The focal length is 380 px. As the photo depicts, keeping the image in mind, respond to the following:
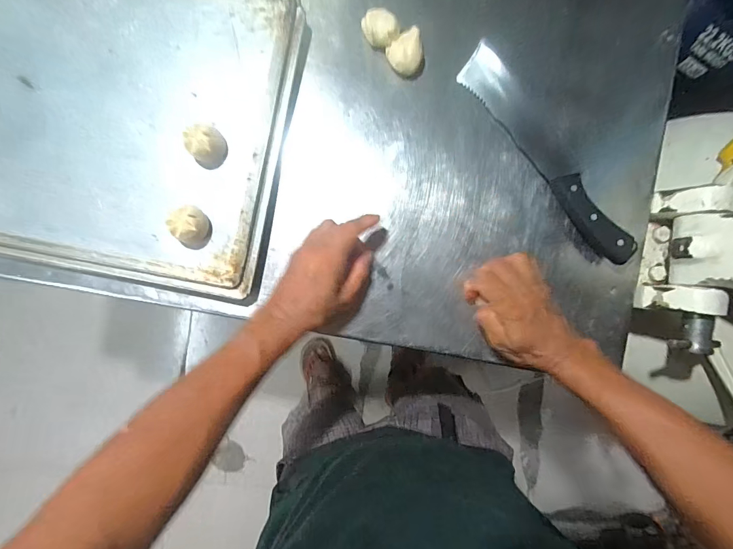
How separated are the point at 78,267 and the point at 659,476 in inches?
23.83

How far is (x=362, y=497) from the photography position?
0.304 meters

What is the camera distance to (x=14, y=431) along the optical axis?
119.5cm

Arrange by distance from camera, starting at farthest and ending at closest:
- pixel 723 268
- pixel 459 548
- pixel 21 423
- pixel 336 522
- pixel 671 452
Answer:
pixel 21 423
pixel 723 268
pixel 671 452
pixel 336 522
pixel 459 548

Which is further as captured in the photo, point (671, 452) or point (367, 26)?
point (367, 26)

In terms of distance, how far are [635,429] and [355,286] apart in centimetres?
29.5

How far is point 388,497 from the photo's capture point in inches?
11.86

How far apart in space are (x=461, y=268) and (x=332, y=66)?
0.924 ft

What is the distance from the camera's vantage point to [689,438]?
32.3cm

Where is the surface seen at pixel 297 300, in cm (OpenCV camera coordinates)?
(-7.0, 2.6, 38.6)

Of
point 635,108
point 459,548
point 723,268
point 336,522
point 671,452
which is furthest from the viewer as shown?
point 635,108

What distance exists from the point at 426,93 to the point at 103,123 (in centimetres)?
36.3

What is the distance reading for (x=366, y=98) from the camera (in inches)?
17.56

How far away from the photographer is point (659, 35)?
0.458 m

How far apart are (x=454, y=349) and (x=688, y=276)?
0.902 ft

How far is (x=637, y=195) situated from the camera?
1.532 ft

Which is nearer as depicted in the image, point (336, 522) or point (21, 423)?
point (336, 522)

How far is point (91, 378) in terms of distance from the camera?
1.247 m

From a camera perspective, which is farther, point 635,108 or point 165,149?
point 635,108

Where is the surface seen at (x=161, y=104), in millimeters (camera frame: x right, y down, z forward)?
(-224, -186, 416)

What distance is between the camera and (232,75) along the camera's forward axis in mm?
418

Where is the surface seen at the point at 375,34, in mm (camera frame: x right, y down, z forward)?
(10, -268, 423)

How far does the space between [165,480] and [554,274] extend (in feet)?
1.448
